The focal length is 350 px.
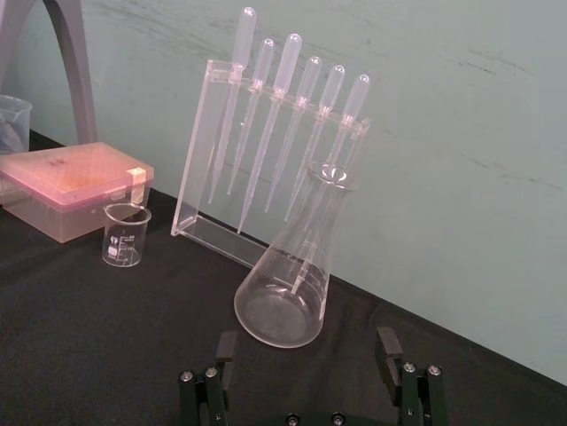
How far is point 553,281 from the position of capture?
0.578 m

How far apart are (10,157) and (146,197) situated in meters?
0.131

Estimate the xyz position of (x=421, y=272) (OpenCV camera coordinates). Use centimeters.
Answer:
(25.0, 10.1, 64.7)

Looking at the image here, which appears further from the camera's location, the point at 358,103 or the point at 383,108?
the point at 383,108

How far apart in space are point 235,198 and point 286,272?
0.417 m

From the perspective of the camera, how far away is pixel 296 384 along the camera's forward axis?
10.78 inches

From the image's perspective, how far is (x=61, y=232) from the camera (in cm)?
31.8

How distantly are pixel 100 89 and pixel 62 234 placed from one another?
1.874ft

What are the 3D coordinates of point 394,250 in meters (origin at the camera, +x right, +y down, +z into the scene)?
(0.201, 0.060, 0.651)

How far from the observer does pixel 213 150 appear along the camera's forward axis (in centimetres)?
39.2

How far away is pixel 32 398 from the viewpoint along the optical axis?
20.6cm

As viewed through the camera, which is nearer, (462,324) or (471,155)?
(471,155)

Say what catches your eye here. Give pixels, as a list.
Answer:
- pipette stand [266, 168]

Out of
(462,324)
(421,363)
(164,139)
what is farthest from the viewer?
(164,139)

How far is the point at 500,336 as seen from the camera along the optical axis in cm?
63.6

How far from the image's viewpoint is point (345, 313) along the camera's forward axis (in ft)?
1.210

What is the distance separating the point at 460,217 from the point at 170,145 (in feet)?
1.938

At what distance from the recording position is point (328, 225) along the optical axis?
0.927ft
